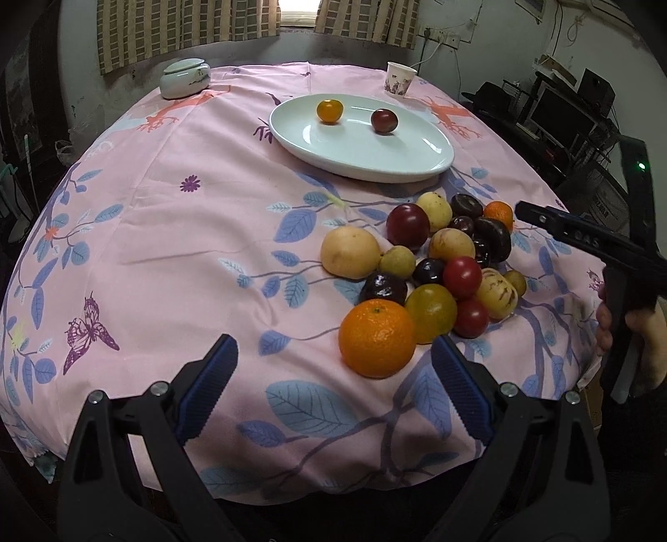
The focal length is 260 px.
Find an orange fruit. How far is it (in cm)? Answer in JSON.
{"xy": [376, 334], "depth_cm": 13.0}
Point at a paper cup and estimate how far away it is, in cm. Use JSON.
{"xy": [399, 76], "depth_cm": 46.1}
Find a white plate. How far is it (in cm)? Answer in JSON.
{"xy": [415, 151], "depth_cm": 33.3}
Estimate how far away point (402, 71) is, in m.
0.449
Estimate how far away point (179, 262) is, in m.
0.187
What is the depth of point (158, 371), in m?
0.131
